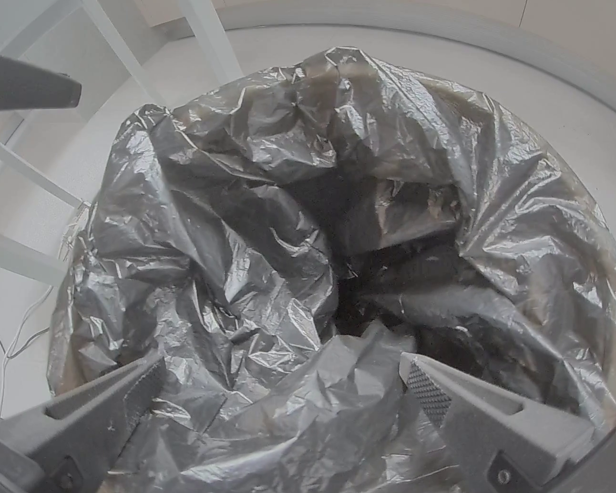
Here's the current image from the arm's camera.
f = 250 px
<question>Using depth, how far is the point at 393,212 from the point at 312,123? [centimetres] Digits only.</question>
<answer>6</answer>
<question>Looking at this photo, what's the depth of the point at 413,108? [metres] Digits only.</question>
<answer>0.09</answer>
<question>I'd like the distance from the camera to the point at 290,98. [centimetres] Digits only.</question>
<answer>10</answer>
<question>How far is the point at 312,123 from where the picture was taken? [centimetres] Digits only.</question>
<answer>11</answer>
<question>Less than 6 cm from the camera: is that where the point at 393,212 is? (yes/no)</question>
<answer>no</answer>
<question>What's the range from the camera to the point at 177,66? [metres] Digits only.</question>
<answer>0.64</answer>
